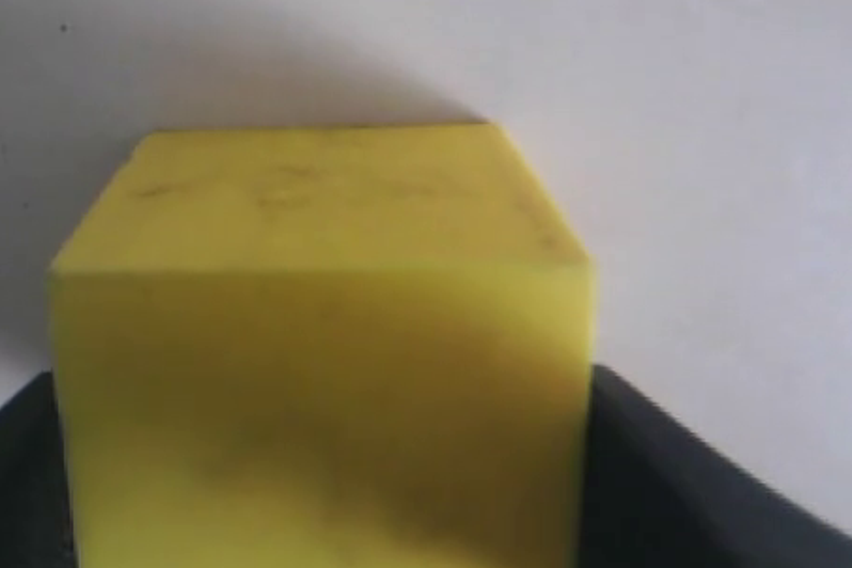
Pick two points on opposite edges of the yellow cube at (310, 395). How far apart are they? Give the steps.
True size ≈ 5.4 cm
Endpoints: (59, 395), (587, 395)
Size in the image = 587 − 59 = 528 px
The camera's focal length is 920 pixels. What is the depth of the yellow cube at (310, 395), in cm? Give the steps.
Depth = focal length × true size / size in the image = 920 × 5.4 / 528 = 9.4 cm
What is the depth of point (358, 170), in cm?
12.9
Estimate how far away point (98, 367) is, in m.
0.094
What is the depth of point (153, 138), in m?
0.154
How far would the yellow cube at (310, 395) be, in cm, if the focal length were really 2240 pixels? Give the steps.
Depth = focal length × true size / size in the image = 2240 × 5.4 / 528 = 22.9 cm
